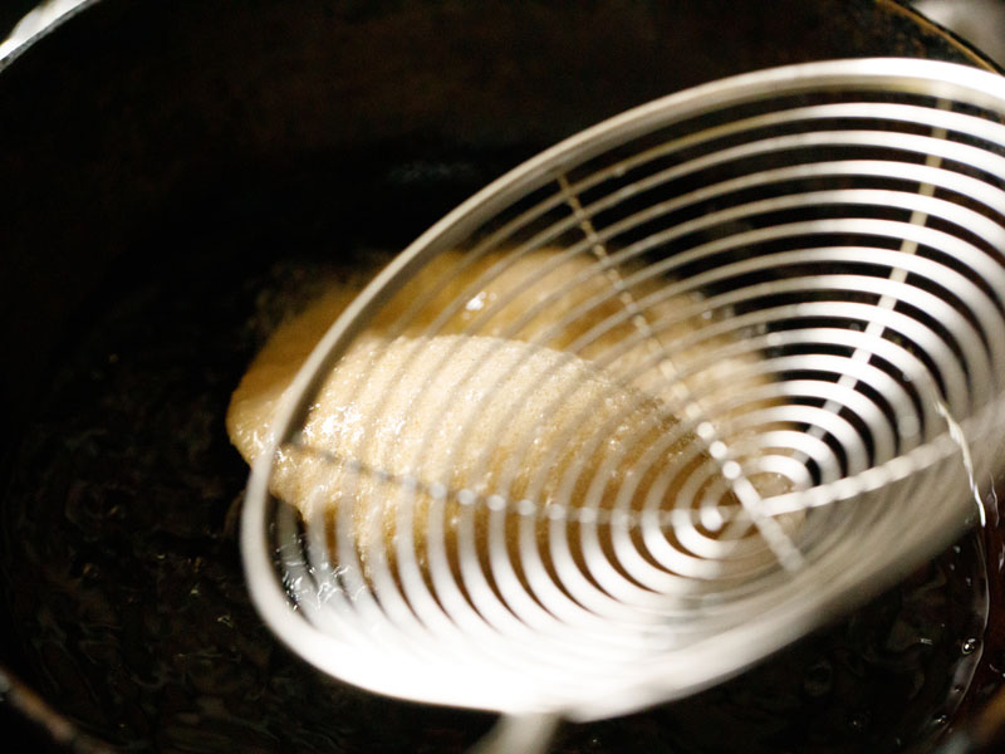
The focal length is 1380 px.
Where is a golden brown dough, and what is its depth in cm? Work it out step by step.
Location: (484, 406)
Opposite edges: (228, 426), (755, 361)
Apparent size = sqrt((755 - 228)^2 + (426 - 361)^2) = 531 px
Physical size ≈ 12.0 cm
Depth = focal length * physical size / apparent size = 1380 * 12.0 / 531 = 31.2 cm
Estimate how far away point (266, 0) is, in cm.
34.5
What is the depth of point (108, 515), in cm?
30.9
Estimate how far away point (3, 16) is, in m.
0.365
